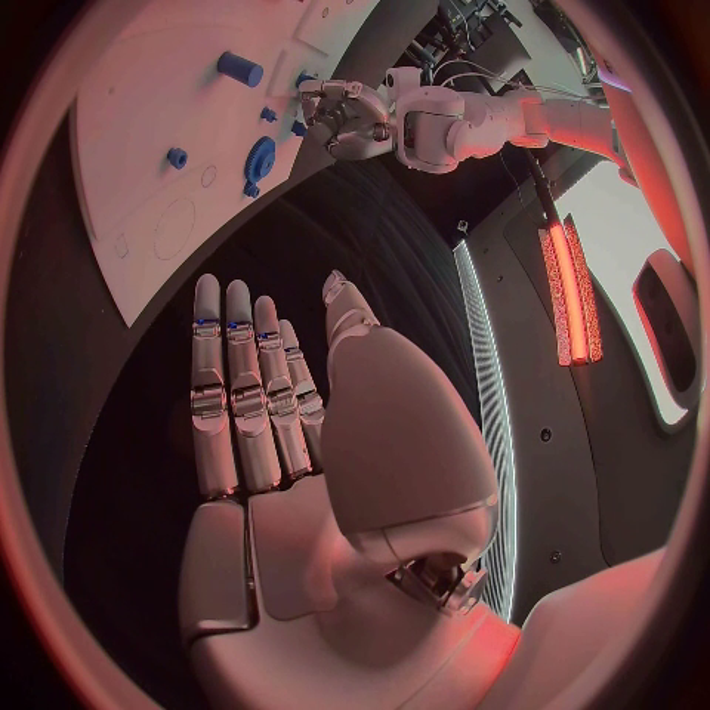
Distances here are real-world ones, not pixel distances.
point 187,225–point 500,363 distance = 1.76 metres.
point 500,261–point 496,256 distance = 0.12 metres.
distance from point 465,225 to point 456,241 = 0.25 metres.
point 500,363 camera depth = 1.28 metres.
